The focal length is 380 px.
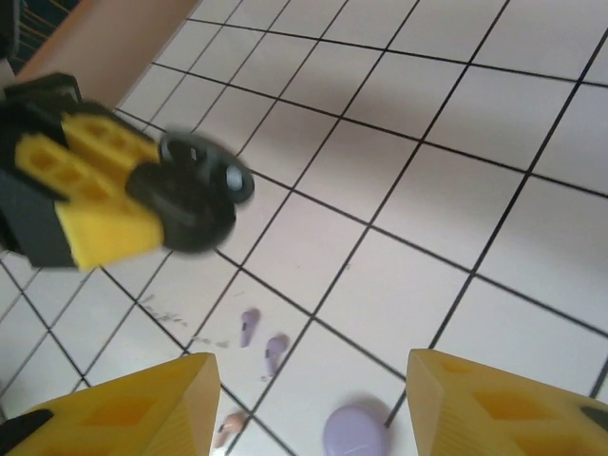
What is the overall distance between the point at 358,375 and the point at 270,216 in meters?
0.187

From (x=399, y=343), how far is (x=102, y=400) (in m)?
0.267

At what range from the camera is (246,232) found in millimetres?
410

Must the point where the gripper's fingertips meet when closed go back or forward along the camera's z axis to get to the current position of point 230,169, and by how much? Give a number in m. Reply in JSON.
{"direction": "forward", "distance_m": 0.069}

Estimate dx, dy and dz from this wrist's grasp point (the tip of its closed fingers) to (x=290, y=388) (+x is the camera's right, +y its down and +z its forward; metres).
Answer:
(-0.014, 0.100, 0.230)

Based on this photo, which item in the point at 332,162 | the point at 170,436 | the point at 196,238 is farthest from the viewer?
the point at 332,162

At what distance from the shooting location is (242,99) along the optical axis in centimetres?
50.4

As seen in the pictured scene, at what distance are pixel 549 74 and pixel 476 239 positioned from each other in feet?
0.581

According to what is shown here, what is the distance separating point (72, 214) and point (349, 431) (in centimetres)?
24.1

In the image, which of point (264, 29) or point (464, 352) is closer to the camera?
point (464, 352)

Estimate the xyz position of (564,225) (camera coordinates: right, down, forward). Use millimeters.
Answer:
(203, -5, 289)

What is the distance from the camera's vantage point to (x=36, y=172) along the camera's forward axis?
14.3cm

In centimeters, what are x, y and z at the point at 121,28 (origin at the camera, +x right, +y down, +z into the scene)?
(-31.4, -35.1, 63.9)

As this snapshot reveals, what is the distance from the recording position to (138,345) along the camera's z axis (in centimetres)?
40.6

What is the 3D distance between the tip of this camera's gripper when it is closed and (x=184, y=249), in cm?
8.9

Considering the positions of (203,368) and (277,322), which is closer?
(203,368)

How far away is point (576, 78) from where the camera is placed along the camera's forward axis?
332 millimetres

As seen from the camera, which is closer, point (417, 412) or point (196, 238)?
point (417, 412)

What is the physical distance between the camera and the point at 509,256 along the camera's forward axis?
0.296 metres

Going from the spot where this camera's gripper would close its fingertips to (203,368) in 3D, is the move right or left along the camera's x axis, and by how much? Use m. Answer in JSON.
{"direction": "left", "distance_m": 0.024}

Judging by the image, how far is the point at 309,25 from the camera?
51.0cm

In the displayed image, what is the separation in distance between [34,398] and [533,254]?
1.796 ft

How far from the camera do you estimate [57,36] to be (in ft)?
1.911

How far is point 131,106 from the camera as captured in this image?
0.609 meters

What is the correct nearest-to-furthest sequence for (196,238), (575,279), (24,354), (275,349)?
(196,238) → (575,279) → (275,349) → (24,354)

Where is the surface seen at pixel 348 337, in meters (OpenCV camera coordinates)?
(0.038, 0.091, 0.321)

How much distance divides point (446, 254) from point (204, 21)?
0.564 metres
